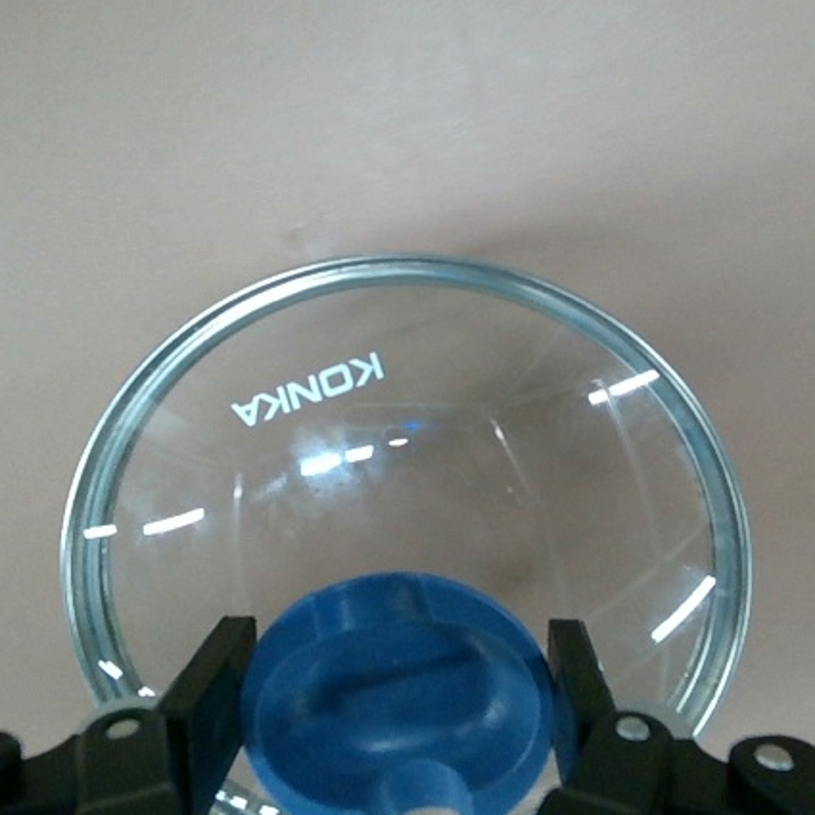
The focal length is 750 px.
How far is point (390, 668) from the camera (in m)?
0.146
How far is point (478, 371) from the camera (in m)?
0.321
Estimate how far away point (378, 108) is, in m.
0.327
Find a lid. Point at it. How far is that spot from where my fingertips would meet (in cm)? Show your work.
Where the fingertips would meet: pixel (400, 651), depth ≈ 16.4 cm
Lid: pixel (447, 419), depth ≈ 32.3 cm
Forward = object depth - fingertip depth = 32.3 - 16.4 = 15.9 cm
Right of the fingertips ≈ 1.1 cm
Down from the fingertips ≈ -4.1 cm
Straight-line distance = √(forward² + right² + down²) = √(15.9² + 1.1² + (-4.1)²) = 16.5 cm
